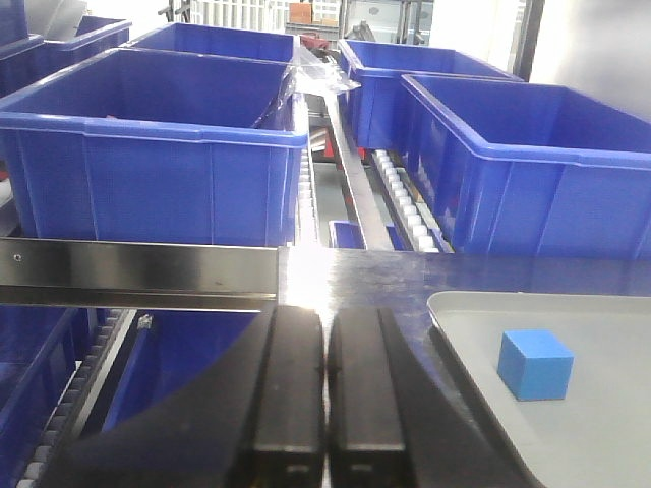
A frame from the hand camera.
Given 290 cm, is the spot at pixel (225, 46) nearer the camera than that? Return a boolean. True
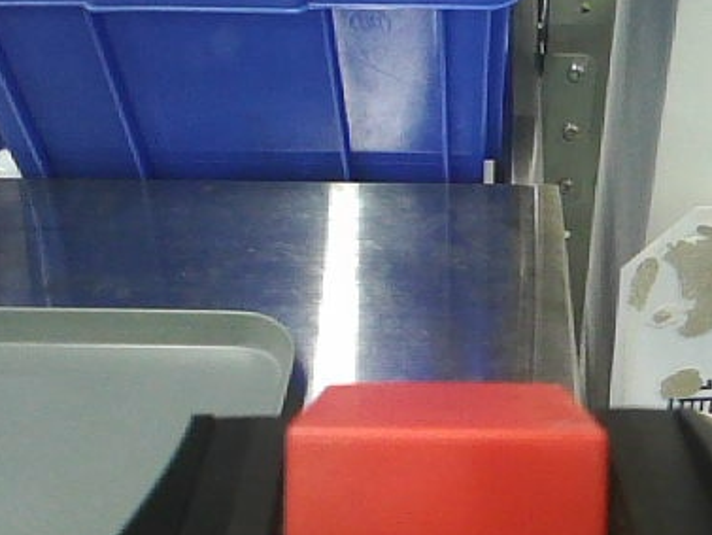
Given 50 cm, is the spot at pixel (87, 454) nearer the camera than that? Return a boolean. True
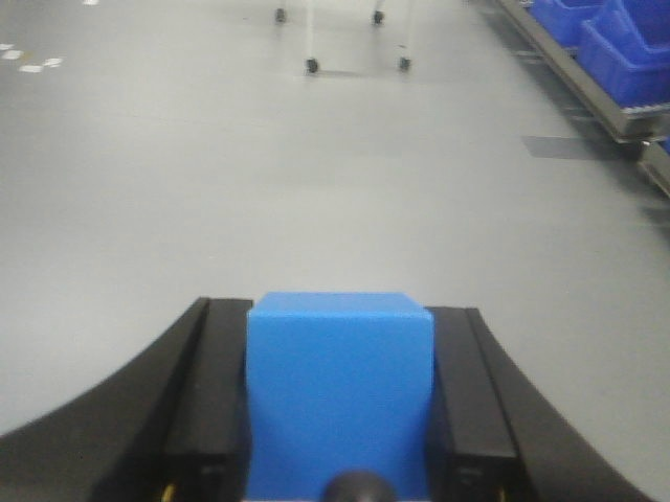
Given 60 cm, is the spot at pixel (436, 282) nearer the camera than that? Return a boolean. False
